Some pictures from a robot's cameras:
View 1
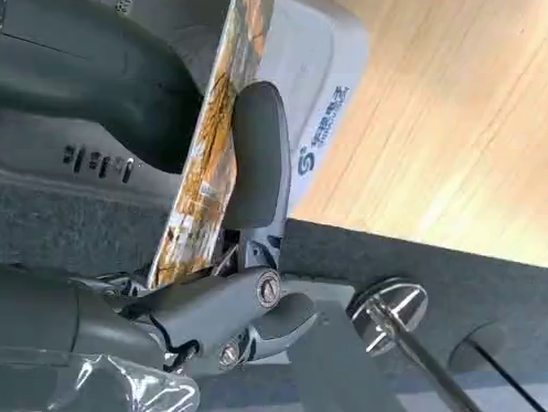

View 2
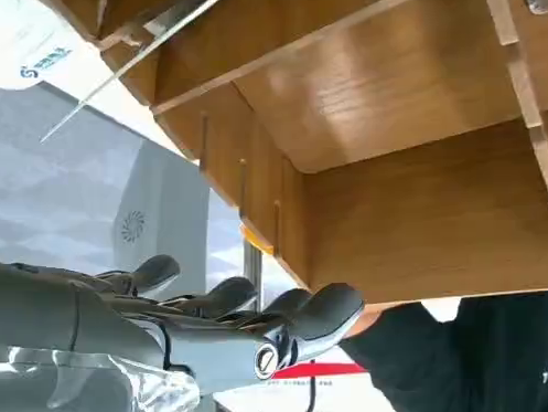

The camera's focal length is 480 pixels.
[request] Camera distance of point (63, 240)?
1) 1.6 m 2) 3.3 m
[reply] 2) 3.3 m
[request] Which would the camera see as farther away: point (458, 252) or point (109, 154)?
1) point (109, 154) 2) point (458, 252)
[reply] 1) point (109, 154)
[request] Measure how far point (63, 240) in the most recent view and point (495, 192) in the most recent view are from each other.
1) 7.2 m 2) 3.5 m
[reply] 2) 3.5 m
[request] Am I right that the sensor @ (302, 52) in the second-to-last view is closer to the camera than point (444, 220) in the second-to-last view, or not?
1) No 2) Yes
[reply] 2) Yes
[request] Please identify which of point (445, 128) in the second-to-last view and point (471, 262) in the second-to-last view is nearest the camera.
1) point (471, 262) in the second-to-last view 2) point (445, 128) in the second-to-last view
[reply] 2) point (445, 128) in the second-to-last view
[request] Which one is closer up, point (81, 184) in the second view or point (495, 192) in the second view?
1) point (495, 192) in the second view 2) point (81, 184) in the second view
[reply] 1) point (495, 192) in the second view
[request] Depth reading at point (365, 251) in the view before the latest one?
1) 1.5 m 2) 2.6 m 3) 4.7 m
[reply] 1) 1.5 m
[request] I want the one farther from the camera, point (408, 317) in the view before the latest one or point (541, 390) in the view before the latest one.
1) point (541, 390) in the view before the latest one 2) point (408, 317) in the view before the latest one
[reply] 1) point (541, 390) in the view before the latest one
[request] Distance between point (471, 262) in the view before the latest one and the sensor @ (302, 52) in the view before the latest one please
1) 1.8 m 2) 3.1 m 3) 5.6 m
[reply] 1) 1.8 m
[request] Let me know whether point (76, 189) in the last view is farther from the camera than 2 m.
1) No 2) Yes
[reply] 2) Yes
